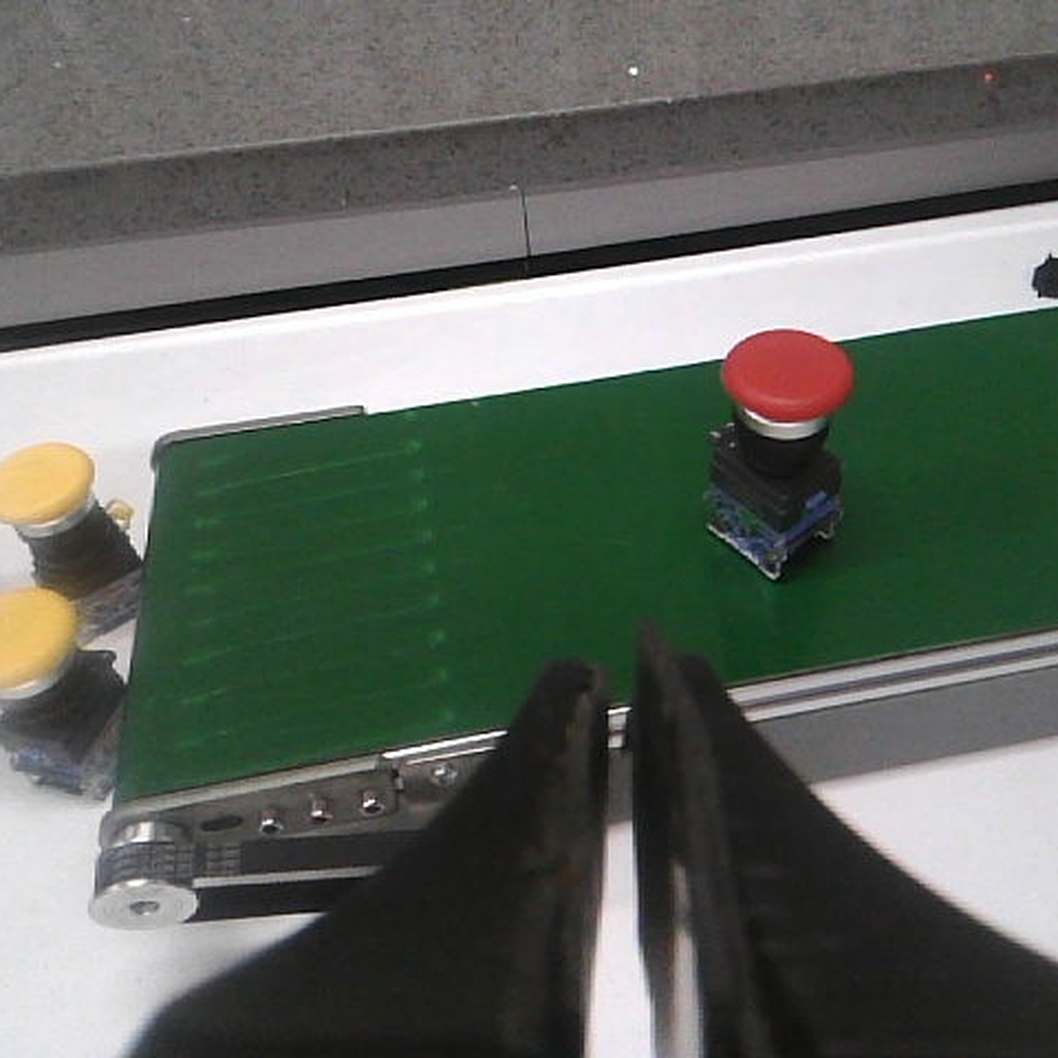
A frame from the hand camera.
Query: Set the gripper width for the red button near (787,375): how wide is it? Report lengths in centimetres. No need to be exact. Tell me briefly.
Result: Edge to edge, the red button near (787,375) spans 4 centimetres.
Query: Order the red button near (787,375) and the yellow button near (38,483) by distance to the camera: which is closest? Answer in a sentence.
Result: Weighing the red button near (787,375) against the yellow button near (38,483) for camera distance, the nearer is the red button.
